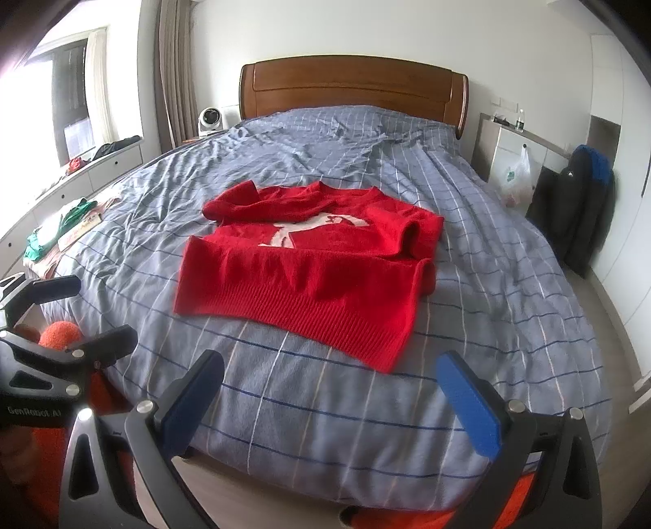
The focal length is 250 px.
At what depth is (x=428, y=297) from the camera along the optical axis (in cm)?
29.7

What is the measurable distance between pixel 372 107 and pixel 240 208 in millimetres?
1430

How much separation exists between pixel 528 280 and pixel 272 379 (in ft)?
1.390

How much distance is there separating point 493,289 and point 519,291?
55 millimetres

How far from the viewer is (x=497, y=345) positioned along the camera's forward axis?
0.817ft

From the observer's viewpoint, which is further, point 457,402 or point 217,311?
point 217,311

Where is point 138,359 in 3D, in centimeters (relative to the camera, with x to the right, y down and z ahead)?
(-23.8, 10.0, 23.1)

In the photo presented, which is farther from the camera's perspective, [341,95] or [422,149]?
[341,95]

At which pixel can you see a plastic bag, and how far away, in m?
(517,174), 1.162 m

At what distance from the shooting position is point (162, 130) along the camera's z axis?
1.707 meters

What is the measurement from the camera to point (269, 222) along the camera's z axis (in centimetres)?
41.9

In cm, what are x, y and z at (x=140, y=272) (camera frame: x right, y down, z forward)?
(-30.2, -1.0, 31.7)

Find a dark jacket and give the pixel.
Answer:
(582, 203)

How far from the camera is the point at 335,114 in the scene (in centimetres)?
131.1

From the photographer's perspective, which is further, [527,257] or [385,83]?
[385,83]

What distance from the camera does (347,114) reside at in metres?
1.289

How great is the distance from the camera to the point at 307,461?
18.7cm

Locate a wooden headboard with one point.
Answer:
[349, 85]

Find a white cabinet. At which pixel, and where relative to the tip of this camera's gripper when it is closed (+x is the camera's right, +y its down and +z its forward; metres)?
[512, 154], offset (1.191, -0.844, 1.020)

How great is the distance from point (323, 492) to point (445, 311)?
9.71 inches

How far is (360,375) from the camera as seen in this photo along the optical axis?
228 mm
